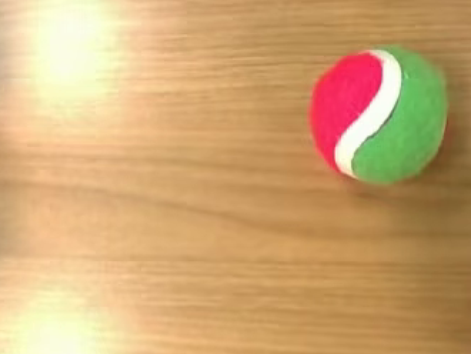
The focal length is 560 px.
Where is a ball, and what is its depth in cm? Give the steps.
Location: (378, 106)
Opposite edges: (310, 114), (446, 114)
Size in pixels = 446 - 310 = 136 px
True size ~ 6.0 cm
Distance = focal length * true size / size in pixels = 560 * 6.0 / 136 = 24.7 cm
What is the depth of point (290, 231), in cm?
29.6
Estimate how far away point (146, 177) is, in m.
0.304
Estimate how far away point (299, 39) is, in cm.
30.8
